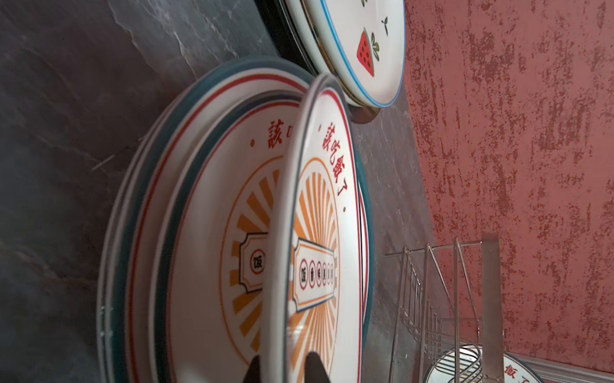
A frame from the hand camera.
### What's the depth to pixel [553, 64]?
42.3 centimeters

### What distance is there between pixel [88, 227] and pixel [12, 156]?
2.8 centimeters

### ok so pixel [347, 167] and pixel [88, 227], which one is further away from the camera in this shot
pixel [347, 167]

